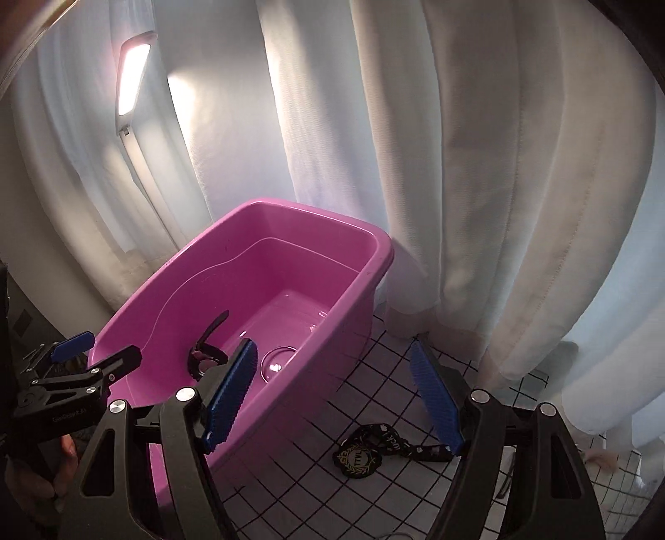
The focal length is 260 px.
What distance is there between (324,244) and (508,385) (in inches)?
11.89

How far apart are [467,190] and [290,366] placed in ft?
0.637

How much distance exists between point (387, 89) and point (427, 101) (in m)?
0.032

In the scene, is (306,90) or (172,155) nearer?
(306,90)

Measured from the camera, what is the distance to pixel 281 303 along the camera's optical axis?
46.2 cm

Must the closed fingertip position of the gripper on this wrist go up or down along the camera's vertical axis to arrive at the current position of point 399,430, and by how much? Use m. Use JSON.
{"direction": "down", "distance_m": 0.156}

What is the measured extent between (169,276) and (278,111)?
25.6cm

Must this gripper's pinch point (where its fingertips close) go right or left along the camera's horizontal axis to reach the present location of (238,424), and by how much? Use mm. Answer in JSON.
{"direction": "left", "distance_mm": 67}

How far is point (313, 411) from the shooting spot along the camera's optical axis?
0.297 m

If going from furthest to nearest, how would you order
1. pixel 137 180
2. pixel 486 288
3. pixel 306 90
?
pixel 137 180 → pixel 486 288 → pixel 306 90

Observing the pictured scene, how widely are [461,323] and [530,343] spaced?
0.102 metres

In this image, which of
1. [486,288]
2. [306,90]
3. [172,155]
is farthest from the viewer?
[172,155]

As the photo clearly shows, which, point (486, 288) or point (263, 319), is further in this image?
point (263, 319)

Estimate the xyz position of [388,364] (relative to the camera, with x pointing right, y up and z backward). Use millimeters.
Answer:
(79, -118, -358)

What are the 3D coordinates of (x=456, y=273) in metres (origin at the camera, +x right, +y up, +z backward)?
(0.125, 0.011, -0.244)

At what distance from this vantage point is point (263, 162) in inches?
14.52

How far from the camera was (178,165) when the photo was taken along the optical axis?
47.1 cm

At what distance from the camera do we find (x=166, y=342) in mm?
317

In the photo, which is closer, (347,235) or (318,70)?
(318,70)

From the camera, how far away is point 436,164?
184 mm

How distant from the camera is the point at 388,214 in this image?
247 mm

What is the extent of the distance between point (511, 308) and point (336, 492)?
0.294m

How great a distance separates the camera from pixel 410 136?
170 mm

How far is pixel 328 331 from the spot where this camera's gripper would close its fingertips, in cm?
6.2

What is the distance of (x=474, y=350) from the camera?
0.311 m

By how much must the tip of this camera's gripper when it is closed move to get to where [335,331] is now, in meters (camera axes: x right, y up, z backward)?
(0.000, 0.000, -0.063)

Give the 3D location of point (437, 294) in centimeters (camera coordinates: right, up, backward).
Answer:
(12.3, -1.3, -29.1)
